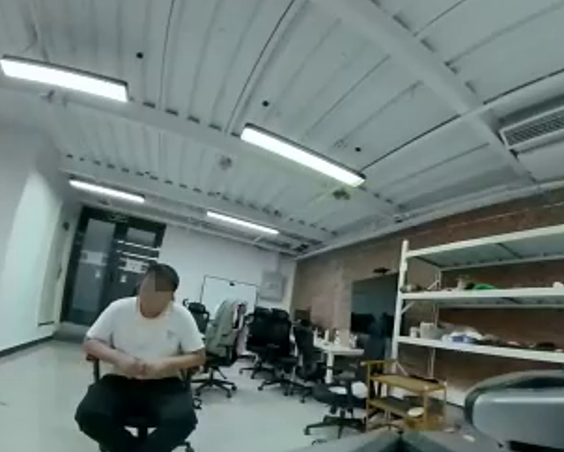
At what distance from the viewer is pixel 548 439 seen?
0.07 m

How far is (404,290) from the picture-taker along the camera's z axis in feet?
8.01

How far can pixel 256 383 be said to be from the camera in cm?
405.6

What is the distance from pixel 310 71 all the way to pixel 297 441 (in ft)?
9.93

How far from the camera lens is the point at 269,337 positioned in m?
4.36

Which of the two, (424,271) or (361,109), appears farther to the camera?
(424,271)

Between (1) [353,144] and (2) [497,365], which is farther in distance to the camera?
(1) [353,144]

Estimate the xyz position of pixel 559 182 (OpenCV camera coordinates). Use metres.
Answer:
(2.258, -0.542, 1.678)

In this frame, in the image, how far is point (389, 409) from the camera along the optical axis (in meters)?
1.77

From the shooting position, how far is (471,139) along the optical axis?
2.22 metres

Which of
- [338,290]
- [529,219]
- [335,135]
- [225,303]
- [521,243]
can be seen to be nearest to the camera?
[521,243]

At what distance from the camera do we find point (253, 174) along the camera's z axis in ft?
13.62

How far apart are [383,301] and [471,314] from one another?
1.05m

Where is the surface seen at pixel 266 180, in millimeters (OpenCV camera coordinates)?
(-229, -639, 4231)

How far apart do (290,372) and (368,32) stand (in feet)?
14.30

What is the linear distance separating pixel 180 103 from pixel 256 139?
101.7 centimetres

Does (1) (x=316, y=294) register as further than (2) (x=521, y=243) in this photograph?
Yes

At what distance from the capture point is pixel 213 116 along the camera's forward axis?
3.08 metres

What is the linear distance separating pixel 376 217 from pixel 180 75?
3319mm

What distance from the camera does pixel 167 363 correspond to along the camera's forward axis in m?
1.62

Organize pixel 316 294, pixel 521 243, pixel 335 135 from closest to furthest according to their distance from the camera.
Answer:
pixel 521 243
pixel 335 135
pixel 316 294

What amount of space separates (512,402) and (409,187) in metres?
3.62

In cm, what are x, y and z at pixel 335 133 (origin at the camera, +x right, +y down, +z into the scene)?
(48.4, -93.0, 284.7)
